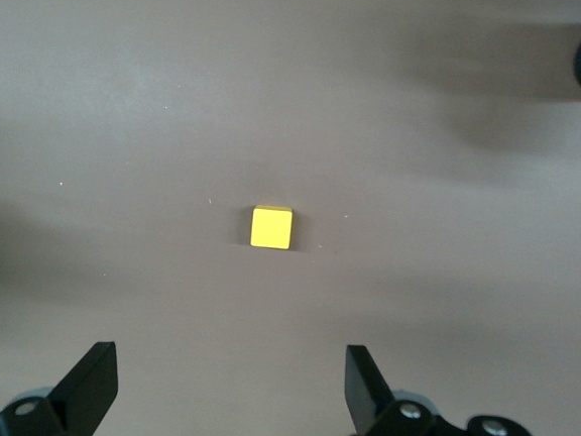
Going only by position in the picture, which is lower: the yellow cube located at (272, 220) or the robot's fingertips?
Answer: the robot's fingertips
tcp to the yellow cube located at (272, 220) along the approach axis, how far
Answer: about 34.6 centimetres
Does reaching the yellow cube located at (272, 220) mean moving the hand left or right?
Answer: right
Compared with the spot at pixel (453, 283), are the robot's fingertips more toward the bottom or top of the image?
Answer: bottom
